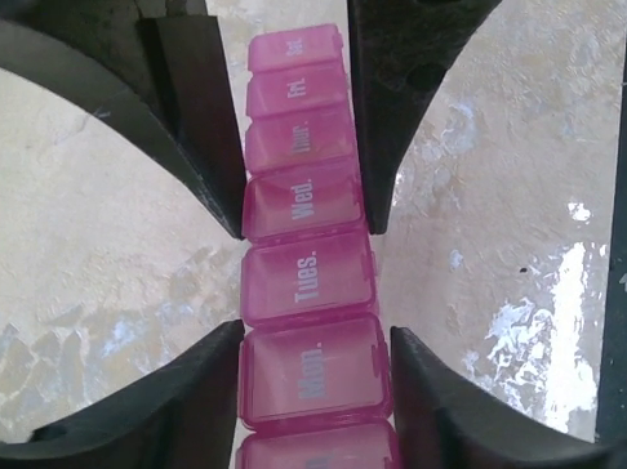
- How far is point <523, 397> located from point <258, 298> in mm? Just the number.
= 144
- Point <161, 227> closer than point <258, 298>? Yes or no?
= no
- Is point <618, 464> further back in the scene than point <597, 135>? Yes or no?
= no
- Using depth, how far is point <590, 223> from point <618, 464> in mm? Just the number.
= 231
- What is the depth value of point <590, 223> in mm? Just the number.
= 236
